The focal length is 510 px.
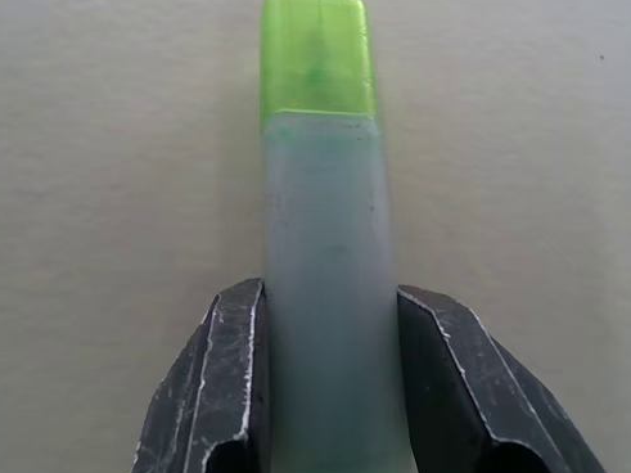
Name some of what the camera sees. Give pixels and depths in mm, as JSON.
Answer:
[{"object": "highlighter", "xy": [321, 193], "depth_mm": 92}]

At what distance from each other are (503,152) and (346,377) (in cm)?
8.2

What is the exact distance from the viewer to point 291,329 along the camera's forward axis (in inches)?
3.32

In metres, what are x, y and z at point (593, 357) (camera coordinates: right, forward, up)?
(0.065, 0.121, -0.029)

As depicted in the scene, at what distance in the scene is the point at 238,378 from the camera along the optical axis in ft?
0.207

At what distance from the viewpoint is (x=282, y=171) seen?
93 millimetres

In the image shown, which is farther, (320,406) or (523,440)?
(320,406)

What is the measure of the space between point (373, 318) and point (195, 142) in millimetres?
58

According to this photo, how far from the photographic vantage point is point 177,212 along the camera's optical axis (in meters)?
0.107

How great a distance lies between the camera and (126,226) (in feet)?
0.339

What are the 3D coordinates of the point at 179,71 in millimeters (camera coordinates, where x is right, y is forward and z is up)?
(-32, 119, 39)

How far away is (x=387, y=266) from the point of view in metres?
0.092

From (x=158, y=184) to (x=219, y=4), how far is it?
0.053 metres

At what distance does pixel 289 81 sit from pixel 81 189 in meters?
0.049

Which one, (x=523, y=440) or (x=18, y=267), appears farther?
(x=18, y=267)

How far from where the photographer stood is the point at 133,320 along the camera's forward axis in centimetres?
9.7

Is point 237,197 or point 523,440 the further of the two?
point 237,197

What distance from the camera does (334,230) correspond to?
90mm
